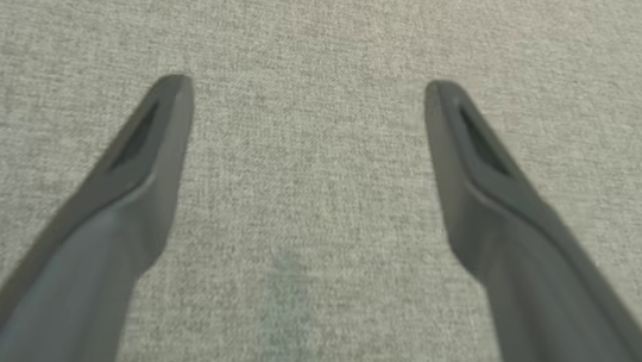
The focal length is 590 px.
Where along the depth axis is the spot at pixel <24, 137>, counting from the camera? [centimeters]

12.9 centimeters, roughly.

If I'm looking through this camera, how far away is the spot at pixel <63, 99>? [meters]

0.135 meters from the camera.

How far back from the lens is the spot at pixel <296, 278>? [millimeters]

Depth: 143 millimeters.

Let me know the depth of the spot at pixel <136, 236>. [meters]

0.082 meters, roughly.

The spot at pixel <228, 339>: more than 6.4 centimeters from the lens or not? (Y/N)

Y.

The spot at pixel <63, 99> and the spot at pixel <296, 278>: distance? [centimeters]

~7.0 centimeters

